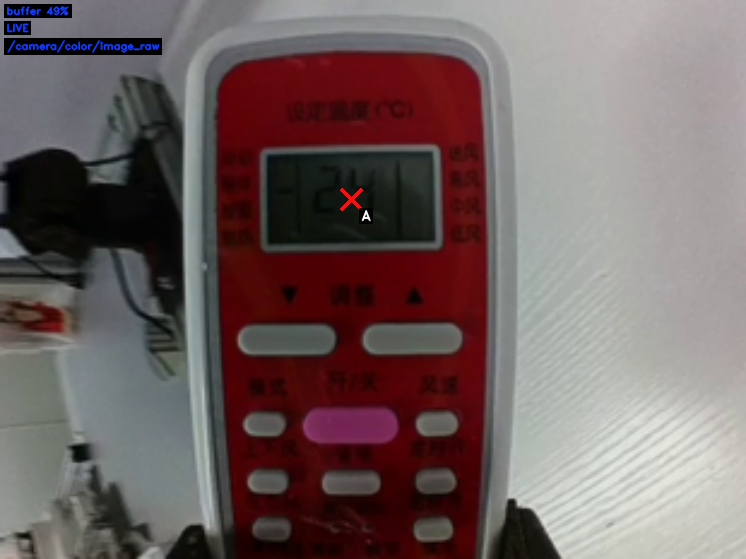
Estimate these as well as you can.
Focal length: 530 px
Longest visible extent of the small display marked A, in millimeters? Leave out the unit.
25
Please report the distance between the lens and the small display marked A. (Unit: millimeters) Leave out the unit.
77
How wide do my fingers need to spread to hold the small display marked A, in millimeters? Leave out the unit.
14
